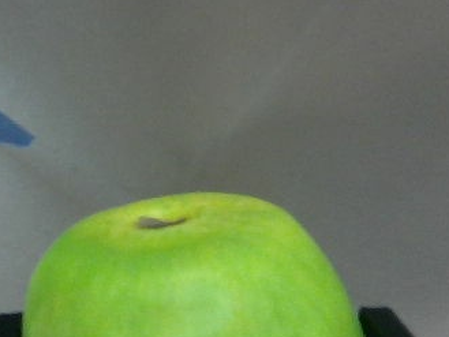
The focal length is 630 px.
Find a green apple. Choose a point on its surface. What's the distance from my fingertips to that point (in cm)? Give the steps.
Where the fingertips would meet: at (190, 333), depth ≈ 16.0 cm
Green apple: at (187, 313), depth ≈ 13.7 cm
Forward = object depth − fingertip depth = 13.7 − 16.0 = -2.3 cm
Right of the fingertips ≈ -0.2 cm
Down from the fingertips ≈ -1.3 cm
Straight-line distance = √(forward² + right² + down²) = √((-2.3)² + (-0.2)² + (-1.3)²) = 2.6 cm
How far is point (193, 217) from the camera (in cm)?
16.7
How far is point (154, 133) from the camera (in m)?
0.209
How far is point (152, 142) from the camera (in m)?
0.210
